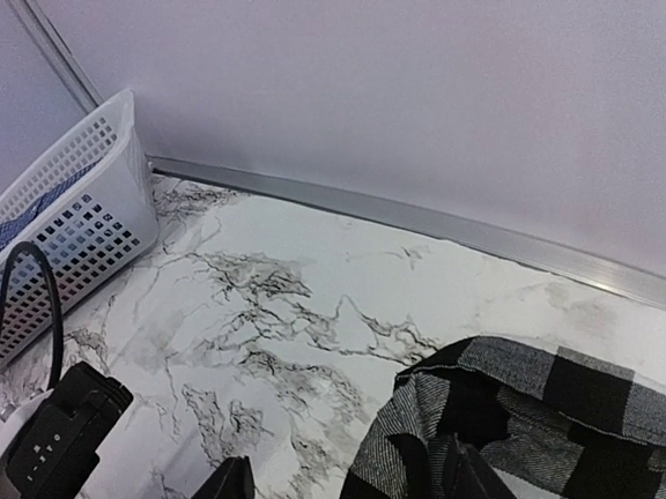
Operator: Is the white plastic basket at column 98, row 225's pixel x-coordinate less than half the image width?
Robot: yes
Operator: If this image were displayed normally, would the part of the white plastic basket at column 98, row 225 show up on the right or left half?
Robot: left
